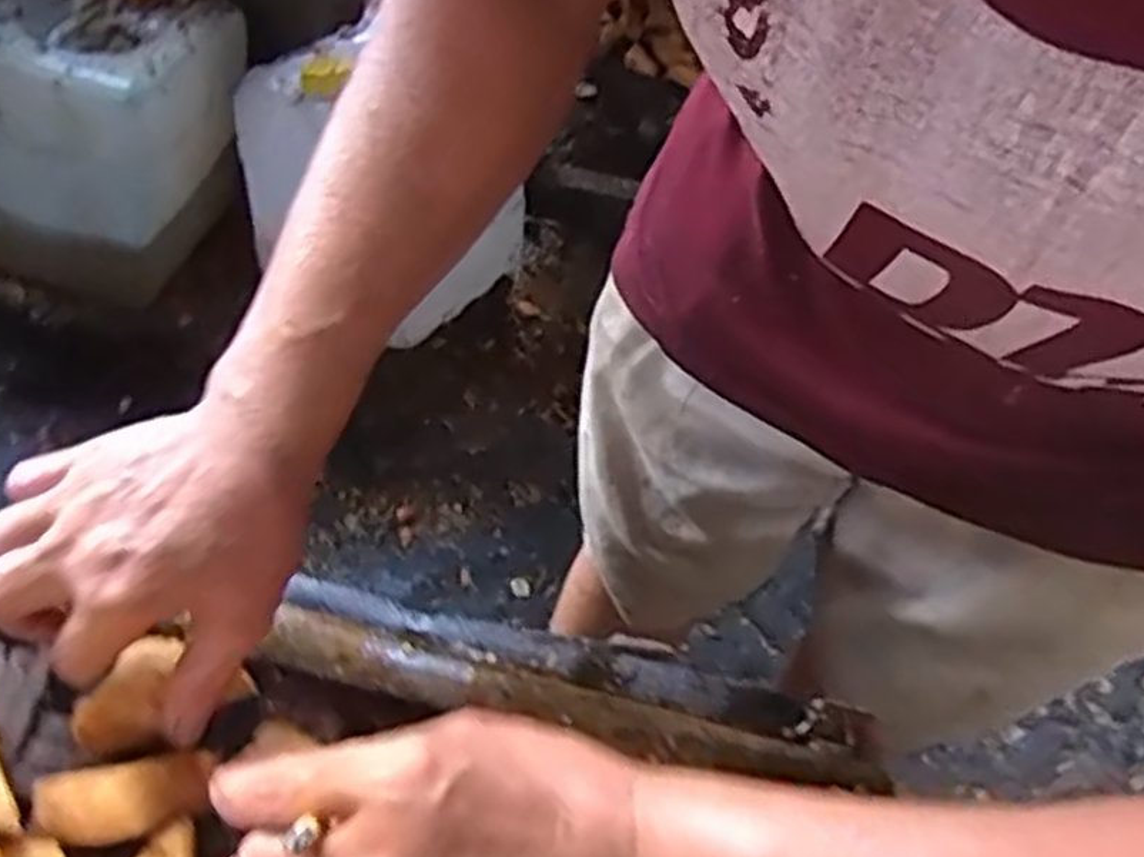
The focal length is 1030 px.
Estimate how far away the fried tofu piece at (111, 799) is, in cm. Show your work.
Edges: (31, 818), (207, 787)
Actual span ≈ 7.3 cm
Span in pixels = √((207 - 31)² + (818 - 787)²) = 179 px
Distance from the camera = focal length · actual span / span in pixels = 1030 · 7.3 / 179 = 42.0 cm
